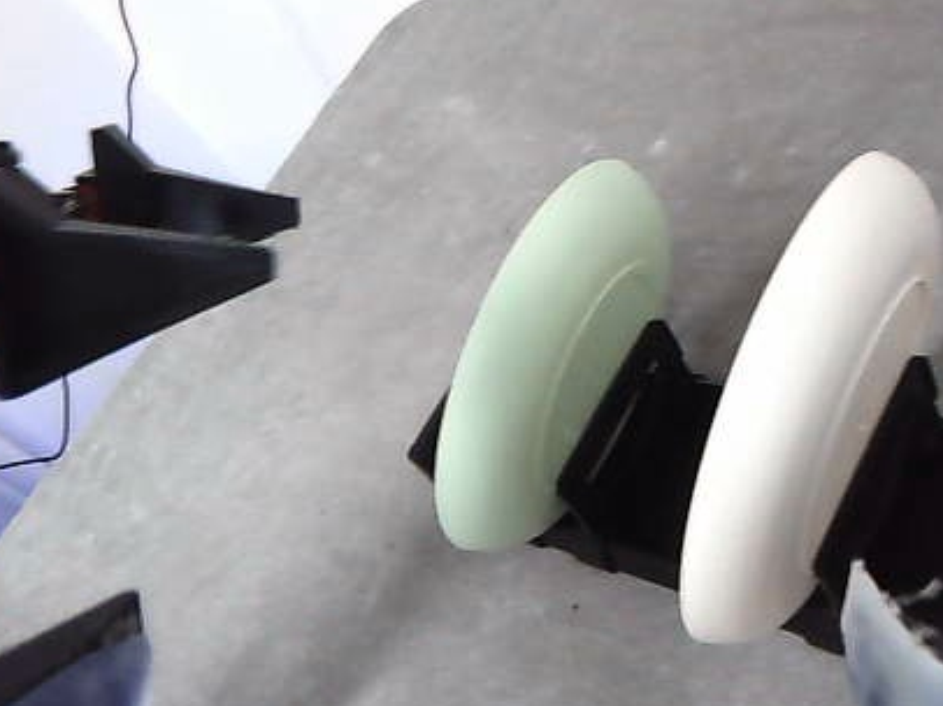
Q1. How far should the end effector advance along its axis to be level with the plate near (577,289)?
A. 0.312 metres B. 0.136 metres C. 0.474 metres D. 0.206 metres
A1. A. 0.312 metres

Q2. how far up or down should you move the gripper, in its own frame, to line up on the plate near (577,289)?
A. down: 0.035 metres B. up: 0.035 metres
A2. A. down: 0.035 metres

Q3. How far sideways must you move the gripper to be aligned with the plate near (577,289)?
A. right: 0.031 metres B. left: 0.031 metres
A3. A. right: 0.031 metres

